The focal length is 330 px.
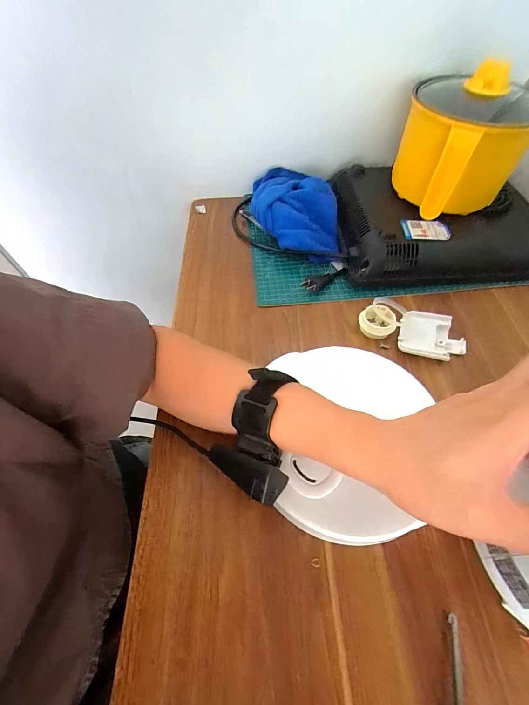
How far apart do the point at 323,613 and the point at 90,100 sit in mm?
563

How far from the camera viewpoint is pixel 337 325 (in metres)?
0.44

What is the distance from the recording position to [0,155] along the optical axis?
1.739 feet

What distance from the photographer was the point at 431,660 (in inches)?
9.85

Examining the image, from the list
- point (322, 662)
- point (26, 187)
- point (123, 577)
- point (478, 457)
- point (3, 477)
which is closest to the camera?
point (478, 457)

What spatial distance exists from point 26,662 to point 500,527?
0.30 m

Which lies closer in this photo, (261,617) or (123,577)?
(261,617)

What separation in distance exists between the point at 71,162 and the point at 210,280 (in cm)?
28.6

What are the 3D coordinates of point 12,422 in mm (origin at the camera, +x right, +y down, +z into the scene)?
(-157, 44, 204)

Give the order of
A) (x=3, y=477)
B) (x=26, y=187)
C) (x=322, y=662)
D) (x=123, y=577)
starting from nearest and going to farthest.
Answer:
(x=3, y=477) → (x=322, y=662) → (x=123, y=577) → (x=26, y=187)

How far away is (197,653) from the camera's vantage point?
25.5cm

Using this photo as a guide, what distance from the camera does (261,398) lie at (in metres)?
0.27

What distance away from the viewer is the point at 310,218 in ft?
1.64

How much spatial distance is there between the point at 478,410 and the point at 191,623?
0.894 feet

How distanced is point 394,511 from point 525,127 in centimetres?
47.2

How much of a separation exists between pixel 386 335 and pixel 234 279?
0.767 feet

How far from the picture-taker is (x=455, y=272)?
0.47 meters

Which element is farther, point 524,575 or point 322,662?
point 322,662

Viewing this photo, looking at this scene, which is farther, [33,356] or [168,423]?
[168,423]

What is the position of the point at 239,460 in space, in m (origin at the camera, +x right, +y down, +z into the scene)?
(-0.021, 0.090, 0.272)

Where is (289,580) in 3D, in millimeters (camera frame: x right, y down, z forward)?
(22, 197, 281)

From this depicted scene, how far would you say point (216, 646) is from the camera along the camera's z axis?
0.26 metres

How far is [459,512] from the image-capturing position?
0.18 meters
